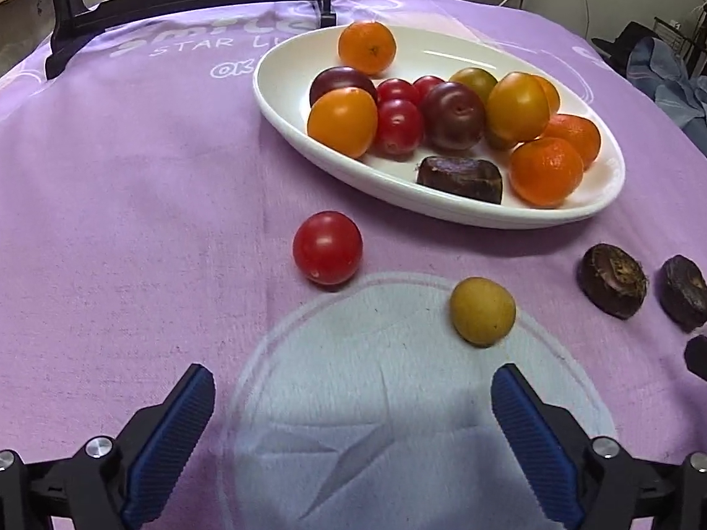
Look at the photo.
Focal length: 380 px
The red tomato near (328, 244) measures 3 centimeters across.
The red tomato near (328, 244) lies at roughly 15 centimeters from the camera.
The nearer to the camera, of the smooth round orange fruit near (342, 122) and the white plate, is the smooth round orange fruit.
Measured in 3D, the distance from the white plate near (287, 71) to the smooth round orange fruit near (342, 122) is 11 centimeters.
